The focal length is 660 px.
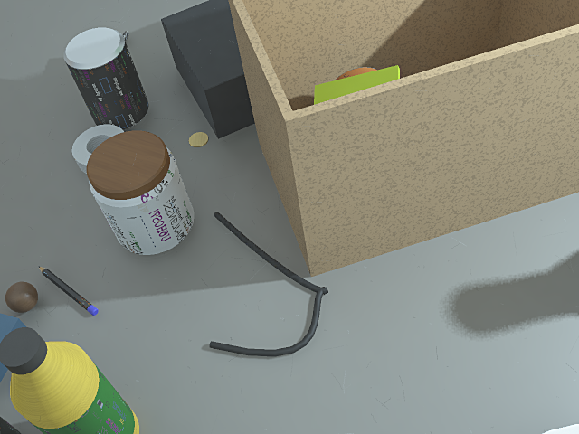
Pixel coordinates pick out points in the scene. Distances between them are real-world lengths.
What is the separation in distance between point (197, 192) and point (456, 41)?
337mm

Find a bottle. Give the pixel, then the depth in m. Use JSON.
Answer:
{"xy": [61, 387], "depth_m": 0.470}

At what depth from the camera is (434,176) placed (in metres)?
0.60

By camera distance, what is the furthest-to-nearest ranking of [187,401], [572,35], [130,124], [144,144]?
[130,124], [144,144], [187,401], [572,35]

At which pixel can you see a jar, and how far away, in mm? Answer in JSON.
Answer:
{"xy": [140, 192], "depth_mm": 630}

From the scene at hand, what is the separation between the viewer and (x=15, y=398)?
474 millimetres

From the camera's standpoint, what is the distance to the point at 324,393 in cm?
59.5

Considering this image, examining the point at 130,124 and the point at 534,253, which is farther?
the point at 130,124

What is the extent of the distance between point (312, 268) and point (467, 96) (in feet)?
0.74

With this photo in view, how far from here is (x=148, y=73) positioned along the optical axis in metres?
0.90

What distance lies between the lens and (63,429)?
0.49 metres

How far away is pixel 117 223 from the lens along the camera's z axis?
2.184 ft

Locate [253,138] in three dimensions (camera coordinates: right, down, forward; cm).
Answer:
(-4.3, -9.5, 79.8)

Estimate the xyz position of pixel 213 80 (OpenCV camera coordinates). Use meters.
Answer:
(-0.087, -0.155, 0.749)

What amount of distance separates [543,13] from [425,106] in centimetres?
22.2

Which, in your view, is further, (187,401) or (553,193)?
(553,193)

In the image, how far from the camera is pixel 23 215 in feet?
2.51

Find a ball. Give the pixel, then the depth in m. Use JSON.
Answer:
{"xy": [21, 297], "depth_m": 0.661}

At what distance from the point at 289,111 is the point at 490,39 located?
0.37 meters

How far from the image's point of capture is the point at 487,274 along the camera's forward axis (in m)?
0.65
